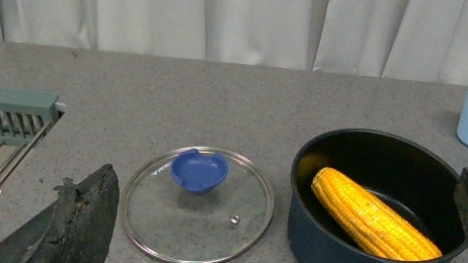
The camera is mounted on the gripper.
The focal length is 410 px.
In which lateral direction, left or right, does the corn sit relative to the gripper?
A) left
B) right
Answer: B
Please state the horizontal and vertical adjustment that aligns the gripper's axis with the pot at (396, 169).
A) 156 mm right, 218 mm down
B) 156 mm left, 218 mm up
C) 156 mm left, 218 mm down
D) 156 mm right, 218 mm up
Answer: A
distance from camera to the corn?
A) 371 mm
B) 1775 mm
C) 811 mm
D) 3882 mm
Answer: A
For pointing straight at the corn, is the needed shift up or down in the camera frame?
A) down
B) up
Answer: A
